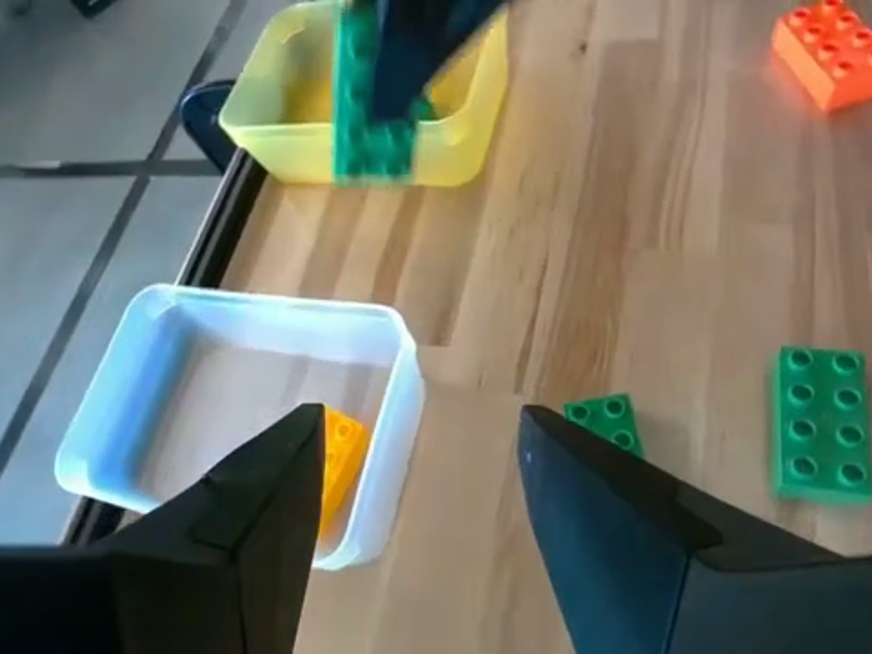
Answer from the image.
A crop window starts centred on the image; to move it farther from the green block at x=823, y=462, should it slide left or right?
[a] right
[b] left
[b] left
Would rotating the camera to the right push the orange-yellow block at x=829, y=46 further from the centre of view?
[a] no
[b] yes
[a] no
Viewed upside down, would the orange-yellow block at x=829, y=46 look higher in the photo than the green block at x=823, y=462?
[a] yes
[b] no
[b] no
